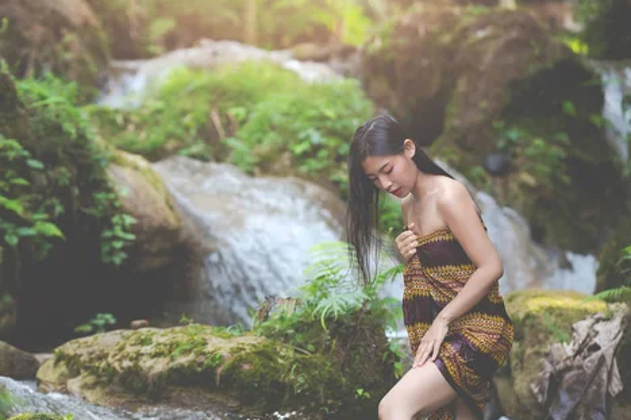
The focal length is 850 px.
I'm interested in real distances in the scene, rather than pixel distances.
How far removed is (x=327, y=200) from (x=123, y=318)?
140 inches

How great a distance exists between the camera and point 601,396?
7.02 m

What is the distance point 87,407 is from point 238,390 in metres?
1.07

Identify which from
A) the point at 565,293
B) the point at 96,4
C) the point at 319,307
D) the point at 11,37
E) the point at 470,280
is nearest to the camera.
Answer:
the point at 470,280

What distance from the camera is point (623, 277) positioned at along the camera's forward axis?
929 centimetres

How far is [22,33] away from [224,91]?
12.1 feet

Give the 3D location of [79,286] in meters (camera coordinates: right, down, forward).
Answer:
(-2.89, 0.94, 10.33)

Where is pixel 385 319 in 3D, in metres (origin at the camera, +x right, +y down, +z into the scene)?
(0.54, 0.84, 6.56)

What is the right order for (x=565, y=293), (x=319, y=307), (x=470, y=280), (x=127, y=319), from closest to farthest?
1. (x=470, y=280)
2. (x=319, y=307)
3. (x=565, y=293)
4. (x=127, y=319)

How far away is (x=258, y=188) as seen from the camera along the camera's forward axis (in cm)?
1262

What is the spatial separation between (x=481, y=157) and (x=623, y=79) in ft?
10.0

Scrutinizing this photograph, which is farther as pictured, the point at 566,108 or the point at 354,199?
the point at 566,108

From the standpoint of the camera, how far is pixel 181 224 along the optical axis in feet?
34.7

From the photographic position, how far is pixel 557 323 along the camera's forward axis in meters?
7.72

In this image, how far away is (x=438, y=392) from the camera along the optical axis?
13.4 ft

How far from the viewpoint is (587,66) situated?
15766 millimetres

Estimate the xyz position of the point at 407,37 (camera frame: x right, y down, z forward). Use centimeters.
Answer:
(176, -331, 1646)

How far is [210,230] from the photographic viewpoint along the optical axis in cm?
1113

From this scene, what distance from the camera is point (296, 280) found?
34.6 ft

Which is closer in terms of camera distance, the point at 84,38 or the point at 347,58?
the point at 84,38

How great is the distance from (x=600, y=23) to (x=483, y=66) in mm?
3598

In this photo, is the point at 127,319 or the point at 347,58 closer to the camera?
the point at 127,319

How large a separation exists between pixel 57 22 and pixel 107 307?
7005 mm
